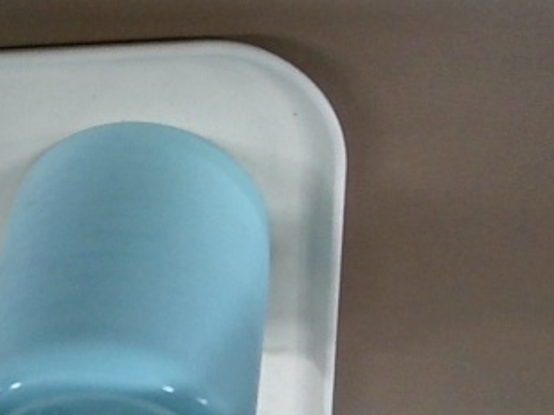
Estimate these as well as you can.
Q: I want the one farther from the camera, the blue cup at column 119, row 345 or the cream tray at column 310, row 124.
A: cream tray
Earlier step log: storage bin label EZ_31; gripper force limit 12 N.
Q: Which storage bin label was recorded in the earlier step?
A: EZ_31
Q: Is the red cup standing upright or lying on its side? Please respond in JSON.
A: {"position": "lying on its side", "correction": "The cup is light blue, not red."}
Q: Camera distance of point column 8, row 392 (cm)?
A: 11.9
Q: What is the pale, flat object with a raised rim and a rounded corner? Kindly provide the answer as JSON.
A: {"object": "tray"}
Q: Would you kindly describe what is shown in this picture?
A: A light blue cup lies on its side on a white tray with rounded corners, which rests on a plain brown surface.
